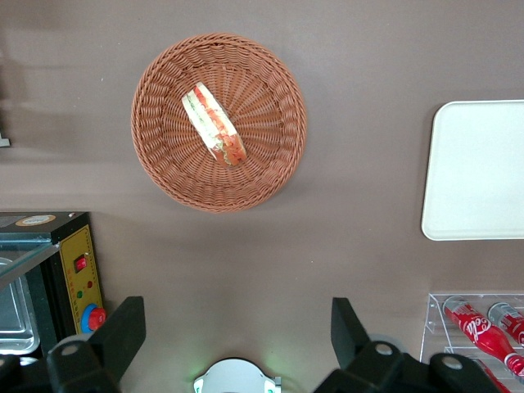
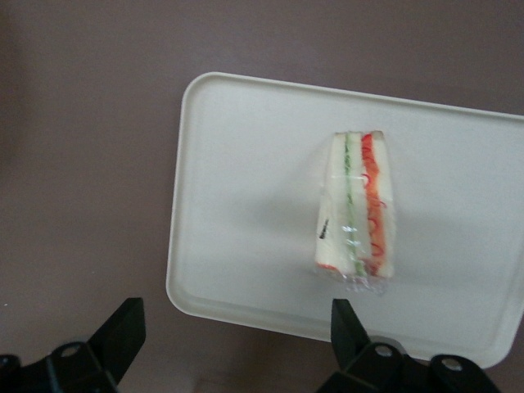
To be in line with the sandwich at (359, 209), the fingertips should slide 9.3cm to the right.
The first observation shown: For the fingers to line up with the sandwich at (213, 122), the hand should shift 6.1cm to the left.
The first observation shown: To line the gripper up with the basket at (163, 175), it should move 16.3cm to the left and 3.0cm up.
